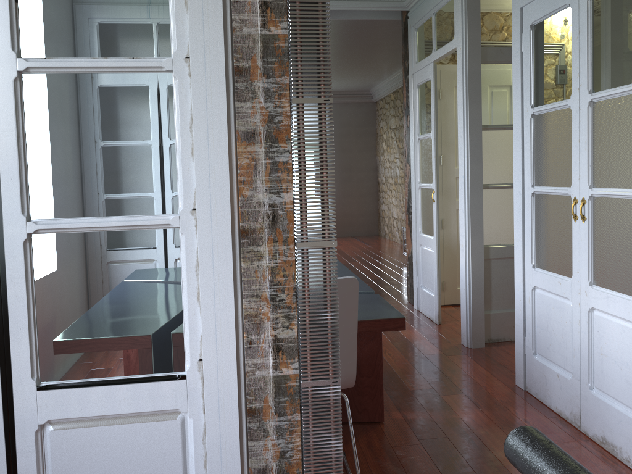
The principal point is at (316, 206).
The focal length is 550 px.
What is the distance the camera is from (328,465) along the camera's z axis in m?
1.57

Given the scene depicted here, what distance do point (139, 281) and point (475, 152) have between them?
9.59ft

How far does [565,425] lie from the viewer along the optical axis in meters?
2.72

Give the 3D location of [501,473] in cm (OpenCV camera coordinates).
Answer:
(79, 113, 231)

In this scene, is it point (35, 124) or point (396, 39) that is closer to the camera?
point (35, 124)

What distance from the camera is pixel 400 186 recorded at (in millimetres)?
9838

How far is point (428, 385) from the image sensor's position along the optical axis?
3293 mm

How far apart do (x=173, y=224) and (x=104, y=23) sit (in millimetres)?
575

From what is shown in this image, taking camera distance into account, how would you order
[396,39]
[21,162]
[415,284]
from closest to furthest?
[21,162]
[415,284]
[396,39]

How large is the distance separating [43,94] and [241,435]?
43.2 inches

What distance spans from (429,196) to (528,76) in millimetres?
1826

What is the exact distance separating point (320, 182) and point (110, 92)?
622 millimetres

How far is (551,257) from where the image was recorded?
2879mm

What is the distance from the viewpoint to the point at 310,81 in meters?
1.52

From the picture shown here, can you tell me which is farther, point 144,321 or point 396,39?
point 396,39

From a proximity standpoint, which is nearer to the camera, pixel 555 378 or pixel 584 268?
pixel 584 268

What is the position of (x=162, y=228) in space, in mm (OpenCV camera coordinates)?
(-429, 62, 1528)

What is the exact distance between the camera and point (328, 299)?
1.54 meters

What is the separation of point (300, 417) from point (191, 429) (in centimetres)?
31

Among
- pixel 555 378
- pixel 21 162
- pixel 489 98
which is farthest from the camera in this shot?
pixel 489 98

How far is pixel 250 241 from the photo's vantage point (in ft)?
5.00

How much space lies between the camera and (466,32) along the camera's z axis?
3.84 m

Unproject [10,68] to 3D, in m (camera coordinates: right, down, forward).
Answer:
(-0.80, -0.36, 1.44)
